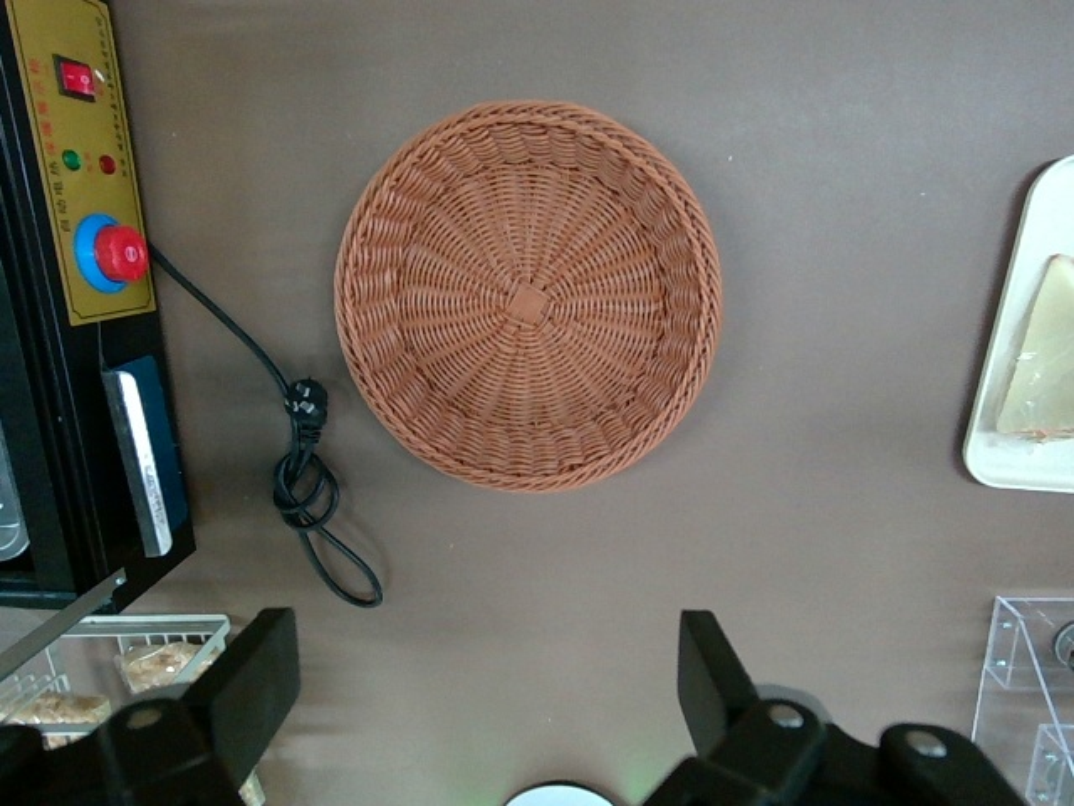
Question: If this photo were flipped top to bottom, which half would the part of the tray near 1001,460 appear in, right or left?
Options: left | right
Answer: right

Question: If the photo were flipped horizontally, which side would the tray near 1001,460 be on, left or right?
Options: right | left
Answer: left

